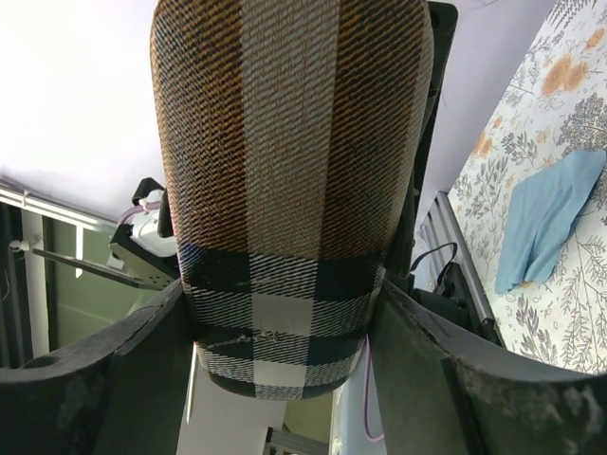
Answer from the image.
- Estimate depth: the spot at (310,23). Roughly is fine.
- Depth: 0.08 metres.
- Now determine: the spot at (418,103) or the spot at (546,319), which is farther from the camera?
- Farther: the spot at (546,319)
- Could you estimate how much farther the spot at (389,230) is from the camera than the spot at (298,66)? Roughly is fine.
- Approximately 0.03 metres.
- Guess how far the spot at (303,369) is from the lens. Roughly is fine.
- Estimated at 0.13 metres.
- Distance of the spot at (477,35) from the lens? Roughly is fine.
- Approximately 0.61 metres.
